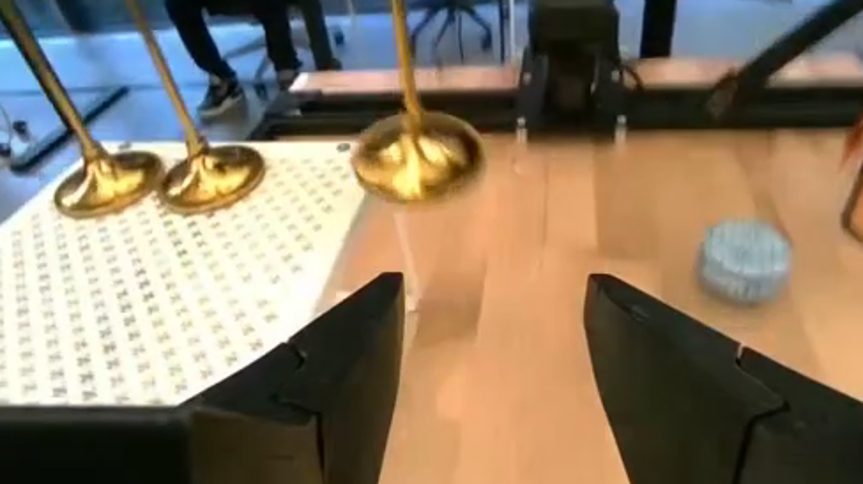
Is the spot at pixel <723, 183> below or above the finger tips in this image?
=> In the image, the spot at pixel <723, 183> is above the finger tips.
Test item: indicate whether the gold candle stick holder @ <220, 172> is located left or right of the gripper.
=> Measured against the claw, the gold candle stick holder @ <220, 172> lies left.
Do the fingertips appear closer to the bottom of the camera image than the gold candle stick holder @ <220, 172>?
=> Yes.
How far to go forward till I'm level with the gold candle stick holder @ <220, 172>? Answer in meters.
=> The approach depth from the fingertips to the gold candle stick holder @ <220, 172> is about 0.242 m.
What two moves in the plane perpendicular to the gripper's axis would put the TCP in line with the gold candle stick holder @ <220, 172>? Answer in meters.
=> To line the gripper up with the gold candle stick holder @ <220, 172> in its own frame, it should move 0.148 m to the left and 0.050 m down.
